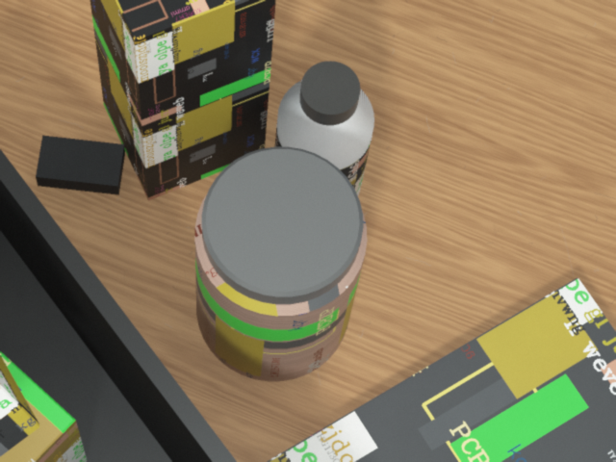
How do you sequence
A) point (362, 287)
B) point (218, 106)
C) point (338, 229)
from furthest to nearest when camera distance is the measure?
point (362, 287) → point (218, 106) → point (338, 229)

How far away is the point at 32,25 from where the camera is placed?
1.00 metres

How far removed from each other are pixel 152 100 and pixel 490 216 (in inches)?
8.85

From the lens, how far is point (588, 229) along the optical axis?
0.97m

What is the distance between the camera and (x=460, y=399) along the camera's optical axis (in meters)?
0.92

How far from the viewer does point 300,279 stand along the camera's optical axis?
808 millimetres

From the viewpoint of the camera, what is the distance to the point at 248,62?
2.821 ft

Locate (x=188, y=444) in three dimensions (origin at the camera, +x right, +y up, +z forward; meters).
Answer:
(-0.057, -0.102, 0.824)

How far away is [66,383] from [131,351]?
0.12 m

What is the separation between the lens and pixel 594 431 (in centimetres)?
91.6

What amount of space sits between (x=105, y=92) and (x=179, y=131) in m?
0.08

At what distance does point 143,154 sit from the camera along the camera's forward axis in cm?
90.7

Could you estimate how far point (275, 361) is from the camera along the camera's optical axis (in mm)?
891

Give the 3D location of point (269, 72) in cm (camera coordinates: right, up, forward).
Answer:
(-2.0, 8.1, 88.2)

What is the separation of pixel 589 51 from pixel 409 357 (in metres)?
0.22

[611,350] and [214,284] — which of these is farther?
[611,350]

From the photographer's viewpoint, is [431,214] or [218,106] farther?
[431,214]
